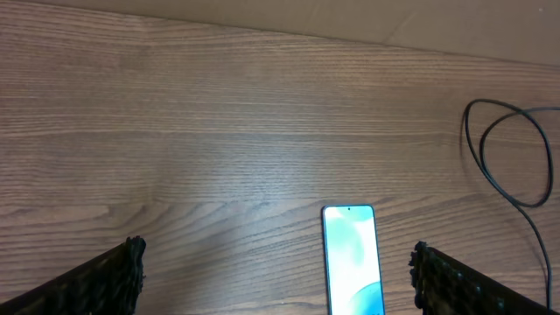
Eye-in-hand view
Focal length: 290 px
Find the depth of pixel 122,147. 34.2 centimetres, roughly.
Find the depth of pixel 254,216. 36.2 centimetres, roughly.
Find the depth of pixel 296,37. 44.1 centimetres, roughly.
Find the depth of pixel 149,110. 35.9 centimetres, roughly.
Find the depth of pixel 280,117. 40.2 centimetres, roughly.
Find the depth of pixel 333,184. 39.9 centimetres, roughly.
